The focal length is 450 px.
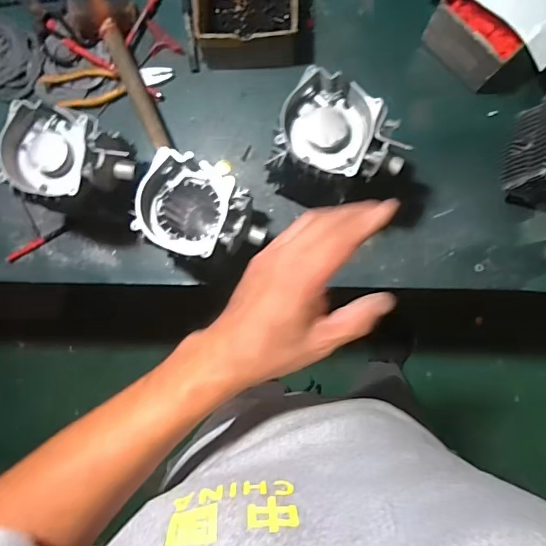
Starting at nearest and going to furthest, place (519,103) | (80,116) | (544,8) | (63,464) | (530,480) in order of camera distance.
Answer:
(63,464) < (80,116) < (544,8) < (519,103) < (530,480)

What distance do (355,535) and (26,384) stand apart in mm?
1451

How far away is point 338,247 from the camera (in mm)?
313

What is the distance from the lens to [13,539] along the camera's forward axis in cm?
27.1

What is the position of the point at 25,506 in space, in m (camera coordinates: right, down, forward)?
(-0.169, 0.159, 0.304)

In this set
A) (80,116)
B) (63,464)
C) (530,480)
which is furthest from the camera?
(530,480)

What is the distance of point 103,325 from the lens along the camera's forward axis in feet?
4.977

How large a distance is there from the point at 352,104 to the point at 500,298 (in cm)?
106.8

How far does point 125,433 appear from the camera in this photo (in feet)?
1.029

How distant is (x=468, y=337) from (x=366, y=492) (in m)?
1.276

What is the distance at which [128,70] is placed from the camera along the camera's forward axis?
2.286ft

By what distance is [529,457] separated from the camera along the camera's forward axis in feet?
4.488

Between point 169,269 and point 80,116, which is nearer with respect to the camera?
point 80,116

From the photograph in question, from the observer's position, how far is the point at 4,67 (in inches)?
29.53

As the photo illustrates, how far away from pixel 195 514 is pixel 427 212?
614mm

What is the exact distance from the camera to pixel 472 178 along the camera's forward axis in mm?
750

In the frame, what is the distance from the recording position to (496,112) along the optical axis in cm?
73.1

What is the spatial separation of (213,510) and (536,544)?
164mm

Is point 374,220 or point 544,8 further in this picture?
point 544,8

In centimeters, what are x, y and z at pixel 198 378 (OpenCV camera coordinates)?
(-5.4, 7.5, 31.8)

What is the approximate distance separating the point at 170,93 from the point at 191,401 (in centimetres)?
59.6

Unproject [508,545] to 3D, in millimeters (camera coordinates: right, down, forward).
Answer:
(115, 133, 225)

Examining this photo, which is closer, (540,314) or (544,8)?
(544,8)
